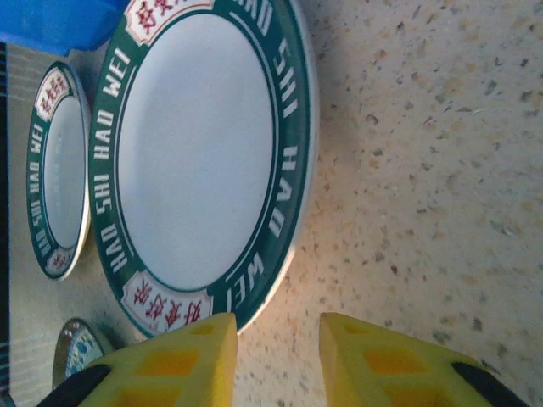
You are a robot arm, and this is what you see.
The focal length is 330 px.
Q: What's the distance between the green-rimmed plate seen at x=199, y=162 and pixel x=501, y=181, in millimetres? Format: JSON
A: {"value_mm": 119}
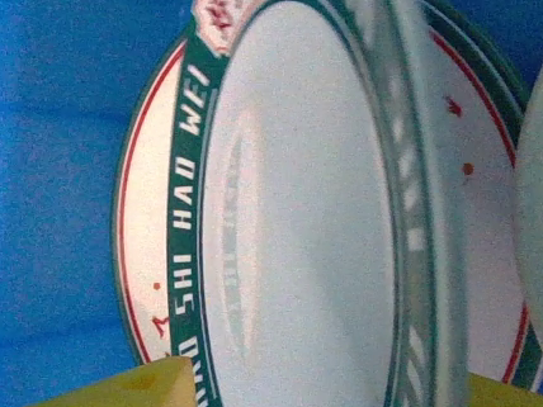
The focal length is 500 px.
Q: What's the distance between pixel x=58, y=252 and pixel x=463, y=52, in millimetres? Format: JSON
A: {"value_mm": 174}
